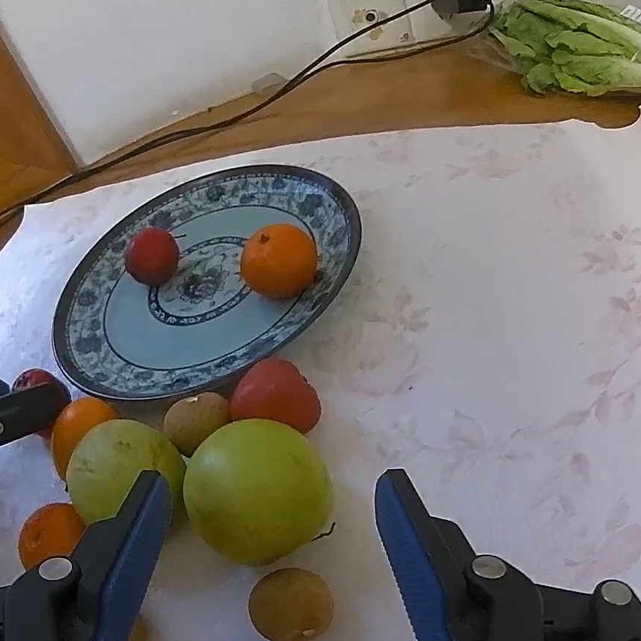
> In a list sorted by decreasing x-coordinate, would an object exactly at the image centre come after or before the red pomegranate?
Before
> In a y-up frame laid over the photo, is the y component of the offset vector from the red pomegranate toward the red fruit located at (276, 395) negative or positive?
Negative
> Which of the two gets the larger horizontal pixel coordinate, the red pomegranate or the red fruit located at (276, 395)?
The red fruit
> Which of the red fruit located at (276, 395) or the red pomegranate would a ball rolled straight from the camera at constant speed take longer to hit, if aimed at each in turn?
The red pomegranate
